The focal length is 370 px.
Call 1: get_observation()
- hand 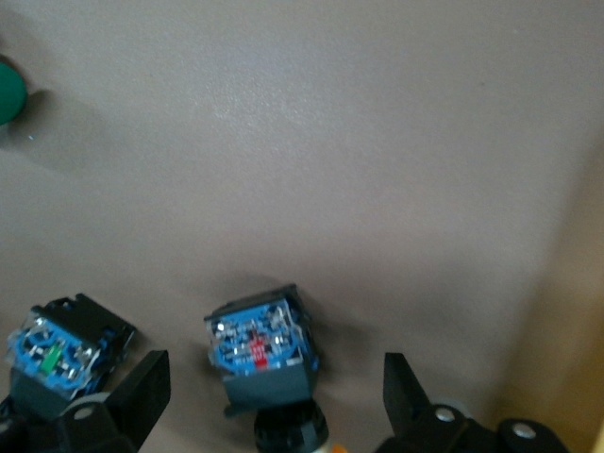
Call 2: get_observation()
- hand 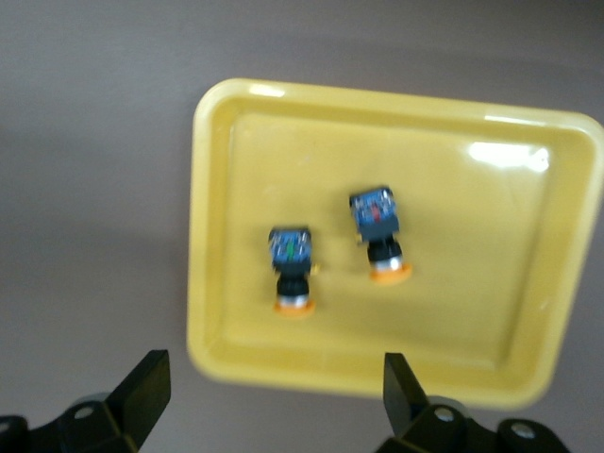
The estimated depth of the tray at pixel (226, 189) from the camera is 32 cm.
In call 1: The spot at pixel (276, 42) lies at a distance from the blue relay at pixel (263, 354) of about 13 cm.
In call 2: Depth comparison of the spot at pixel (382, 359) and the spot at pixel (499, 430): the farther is the spot at pixel (382, 359).
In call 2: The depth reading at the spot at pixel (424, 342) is 36 cm.
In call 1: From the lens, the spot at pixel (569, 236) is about 14 cm away.
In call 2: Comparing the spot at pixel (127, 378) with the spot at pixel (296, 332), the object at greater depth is the spot at pixel (296, 332).
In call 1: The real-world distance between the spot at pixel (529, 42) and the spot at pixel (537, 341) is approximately 12 cm.
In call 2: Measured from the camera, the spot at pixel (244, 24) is 30 cm away.
